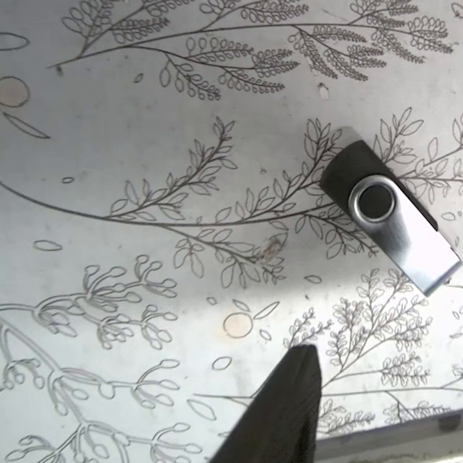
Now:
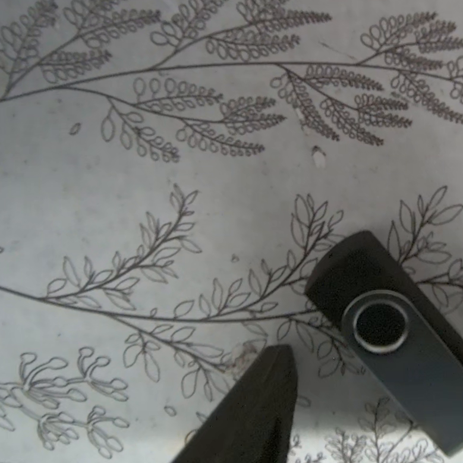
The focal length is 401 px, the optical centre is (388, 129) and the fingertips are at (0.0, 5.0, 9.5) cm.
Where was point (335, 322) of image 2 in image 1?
[342, 205]
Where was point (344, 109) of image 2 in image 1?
[340, 56]
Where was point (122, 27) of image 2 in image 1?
[178, 0]
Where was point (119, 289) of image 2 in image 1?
[171, 203]
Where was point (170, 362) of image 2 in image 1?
[212, 259]
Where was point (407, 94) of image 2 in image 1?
[382, 44]
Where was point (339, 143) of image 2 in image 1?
[337, 80]
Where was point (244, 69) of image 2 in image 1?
[269, 30]
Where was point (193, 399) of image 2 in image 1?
[230, 289]
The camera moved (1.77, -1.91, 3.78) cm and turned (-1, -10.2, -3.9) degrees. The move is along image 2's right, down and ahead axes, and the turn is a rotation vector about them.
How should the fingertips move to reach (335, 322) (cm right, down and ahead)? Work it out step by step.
Same point in image 1: (342, 205)
Lens distortion: small
Without the rotation = (342, 205) rotated by (1, 10.2, 3.9) degrees = (409, 197)
Parallax in y = 197 - 322 = -125 px
Pixels from centre = 197 - 129 = 68 px
Depth = (focal length * move down - pixels from centre * move ahead) / parallax = (401 * (-1.91) - 68 * 3.78) / (-125) = (-765.91 - 257.04) / (-125) = -1022.95 / (-125) = 8.2 cm
Right of the camera ≈ -1.1 cm
Down from the camera ≈ 3.7 cm
From the fingertips = (right, down, depth) - fingertips = (-1.1, 3.7, 8.2) - (0.0, 5.0, 9.5) = (-1.1, -1.3, -1.3) cm
Between the fingers? no
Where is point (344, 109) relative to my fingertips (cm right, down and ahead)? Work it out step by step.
Same point in image 1: (340, 56)
Lens distortion: small
Without the rotation = (340, 56) rotated by (1, 10.2, 3.9) degrees = (417, 48)
Parallax in x = 417 - 344 = 73 px
Pixels from centre = 417 - 388 = 29 px
Depth = (focal length * move right - pixels from centre * move ahead) / parallax = (401 * 1.77 - 29 * 3.78) / 73 = (709.77 - 109.62) / 73 = 600.15 / 73 = 8.2 cm
Right of the camera = (x - centre x) * depth / focal length = (344 - 388) * 8.2 / 401 = -0.9 cm
Down from the camera = (y - centre y) * depth / focal length = (109 - 129) * 8.2 / 401 = -0.4 cm
From the fingertips = (right, down, depth) - fingertips = (-0.9, -0.4, 8.2) - (0.0, 5.0, 9.5) = (-0.9, -5.4, -1.3) cm
Between the fingers? no
